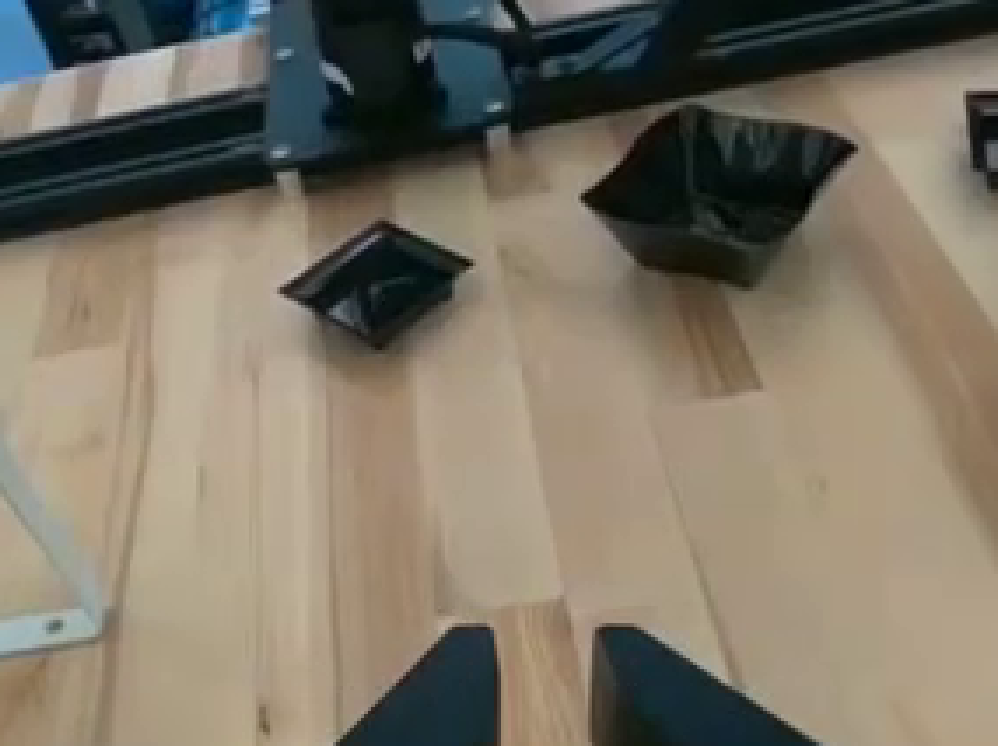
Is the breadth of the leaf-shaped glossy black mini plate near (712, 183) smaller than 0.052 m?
no
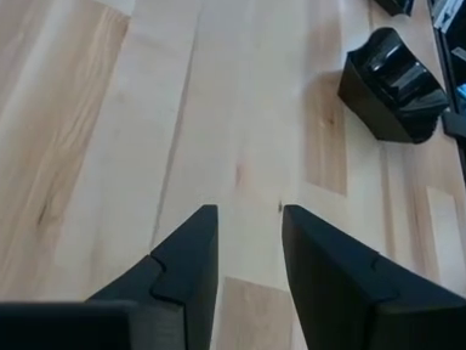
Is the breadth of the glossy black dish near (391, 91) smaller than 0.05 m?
no
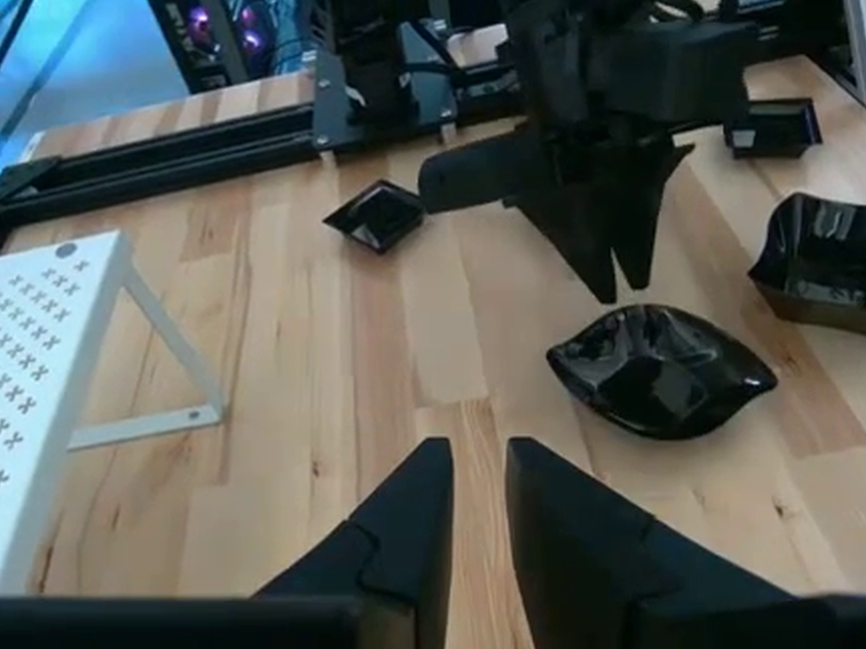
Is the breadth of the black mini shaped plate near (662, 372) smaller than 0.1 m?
yes
